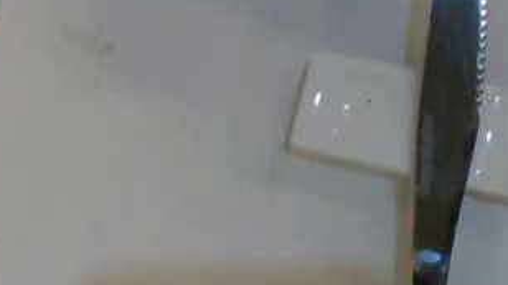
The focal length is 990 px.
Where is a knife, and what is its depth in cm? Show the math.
Pixel: (446, 154)
Endpoints: (415, 180), (466, 185)
Size in the image = √((466 - 415)² + (185 - 180)²) = 51 px
Physical size ≈ 1.4 cm
Depth = focal length × physical size / size in the image = 990 × 1.4 / 51 = 27.2 cm
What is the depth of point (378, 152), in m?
0.293
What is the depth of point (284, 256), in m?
0.312
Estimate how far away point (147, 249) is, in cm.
32.3
